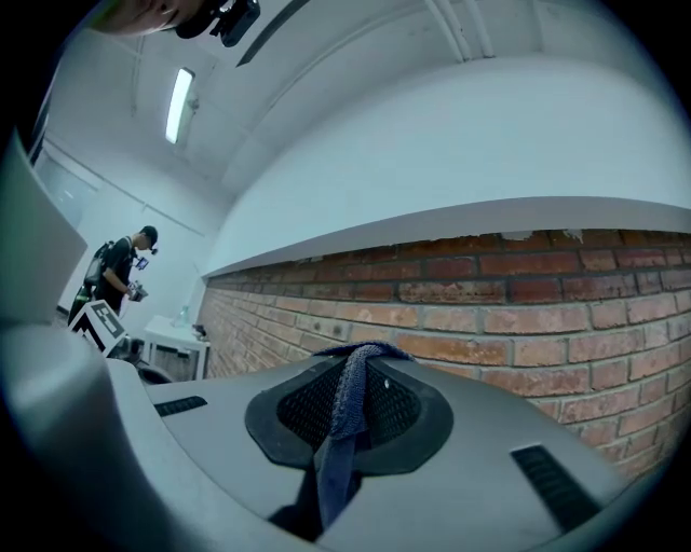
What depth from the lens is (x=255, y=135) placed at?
1535 millimetres

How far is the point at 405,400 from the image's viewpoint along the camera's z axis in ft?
0.189

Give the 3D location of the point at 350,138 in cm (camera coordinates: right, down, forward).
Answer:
(-1.0, -59.7, 58.9)

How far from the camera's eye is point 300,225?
50.1 cm

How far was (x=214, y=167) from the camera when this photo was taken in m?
2.119

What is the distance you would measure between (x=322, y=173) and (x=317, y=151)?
32.7 centimetres

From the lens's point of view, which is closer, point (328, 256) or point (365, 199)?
point (365, 199)

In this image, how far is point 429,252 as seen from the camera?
14.77 inches

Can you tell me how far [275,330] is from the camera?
612 millimetres

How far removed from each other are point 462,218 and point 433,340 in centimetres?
24.3

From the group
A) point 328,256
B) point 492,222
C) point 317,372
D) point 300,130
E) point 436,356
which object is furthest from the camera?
point 300,130

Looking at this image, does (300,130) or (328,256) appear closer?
(328,256)

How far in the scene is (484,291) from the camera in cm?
27.7

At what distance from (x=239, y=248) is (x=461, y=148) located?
3.865 feet

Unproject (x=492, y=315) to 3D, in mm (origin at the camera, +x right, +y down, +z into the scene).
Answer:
(270, 78, 252)

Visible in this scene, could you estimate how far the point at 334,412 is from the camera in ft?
0.248

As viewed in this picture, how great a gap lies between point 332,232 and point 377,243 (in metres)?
0.116
